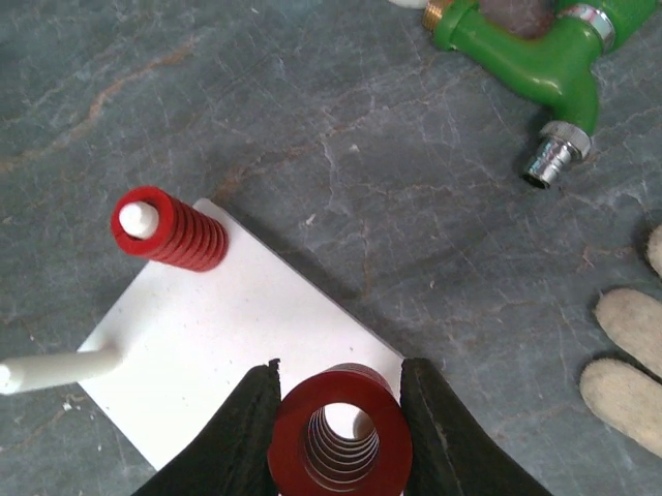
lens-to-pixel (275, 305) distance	0.201 m
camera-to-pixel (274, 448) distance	0.082 m
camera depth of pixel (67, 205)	0.250 m
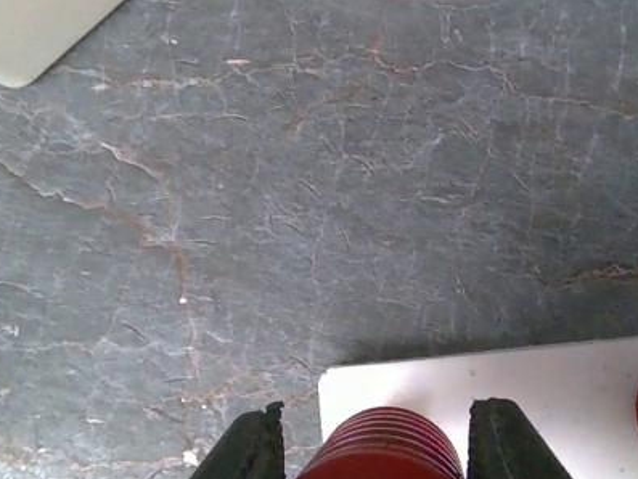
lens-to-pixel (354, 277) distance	0.193 m
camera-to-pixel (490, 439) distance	0.080 m
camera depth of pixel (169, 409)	0.195 m
